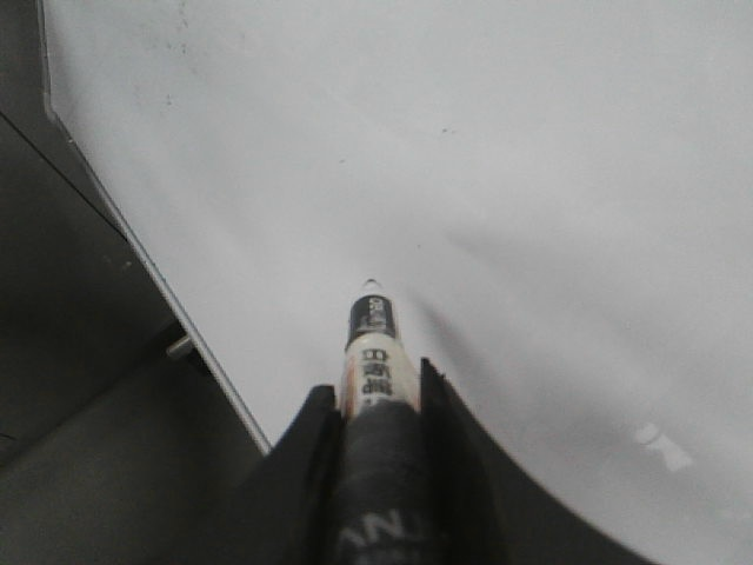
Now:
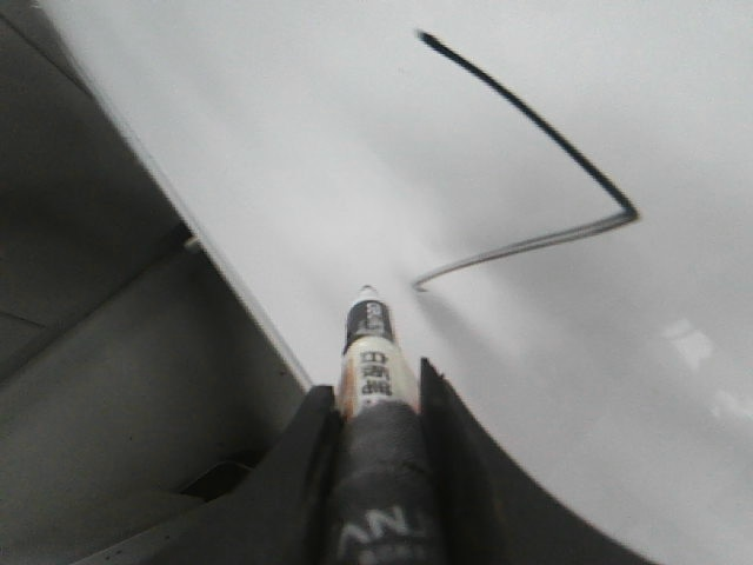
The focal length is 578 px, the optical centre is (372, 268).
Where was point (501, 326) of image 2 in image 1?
hidden
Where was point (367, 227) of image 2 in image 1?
hidden
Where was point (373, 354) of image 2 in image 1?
moved
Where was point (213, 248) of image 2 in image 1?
[214, 366]
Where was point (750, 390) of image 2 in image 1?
[683, 505]
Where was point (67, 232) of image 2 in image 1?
[51, 342]
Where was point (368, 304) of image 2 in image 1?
moved
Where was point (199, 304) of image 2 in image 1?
[174, 412]
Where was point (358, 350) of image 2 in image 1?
moved
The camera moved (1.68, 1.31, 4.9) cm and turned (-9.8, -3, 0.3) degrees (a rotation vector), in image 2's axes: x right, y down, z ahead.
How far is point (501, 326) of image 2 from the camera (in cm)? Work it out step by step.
Match in image 1: hidden, so can't triangulate
Depth by eye ≈ 21.9 cm
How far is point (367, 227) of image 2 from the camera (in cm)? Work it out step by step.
Match in image 1: hidden, so can't triangulate
Depth by eye ≈ 26.8 cm
